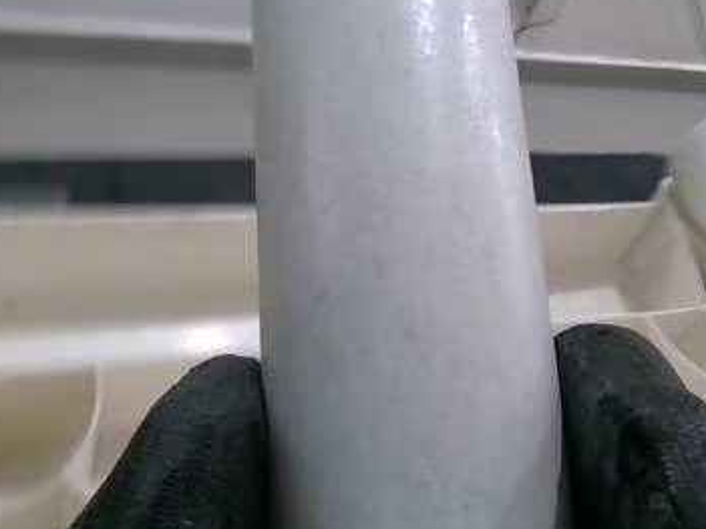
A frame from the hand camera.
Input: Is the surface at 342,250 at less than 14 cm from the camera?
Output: Yes.
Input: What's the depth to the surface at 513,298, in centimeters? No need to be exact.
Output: 9 cm.
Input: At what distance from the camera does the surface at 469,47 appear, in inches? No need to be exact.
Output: 4 in.
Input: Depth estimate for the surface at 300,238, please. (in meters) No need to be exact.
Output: 0.09 m.
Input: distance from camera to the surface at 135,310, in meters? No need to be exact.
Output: 0.25 m.
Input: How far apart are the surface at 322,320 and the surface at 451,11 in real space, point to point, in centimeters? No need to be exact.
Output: 4 cm.
